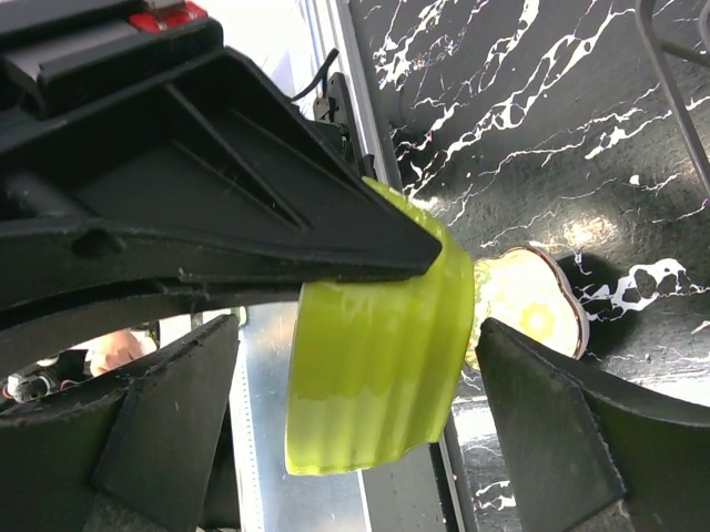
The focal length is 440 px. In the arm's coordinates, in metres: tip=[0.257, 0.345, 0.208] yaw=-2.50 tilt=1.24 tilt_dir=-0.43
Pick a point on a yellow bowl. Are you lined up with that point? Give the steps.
Yellow bowl: at (381, 346)
Spot straight below the gripper: (354, 327)
Error right in the image ≈ 0.031 m
Error up in the image ≈ -0.004 m
Image right, in the arm's axes = (cos(yaw), sin(yaw)) = (cos(-2.50), sin(-2.50)) = (-0.801, -0.598)
Image up, in the arm's axes = (-sin(yaw), cos(yaw)) = (0.598, -0.801)
Move = error right × image right + error up × image up = 0.031 × (-0.801, -0.598) + (-0.004) × (0.598, -0.801) = (-0.027, -0.015) m
Goal = tip + move = (0.257, 0.345) + (-0.027, -0.015) = (0.230, 0.330) m
Distance to move = √((-0.027)² + (-0.015)²) = 0.031 m
Lined up (within 0.02 m)? 0.031 ≥ 0.02, so no
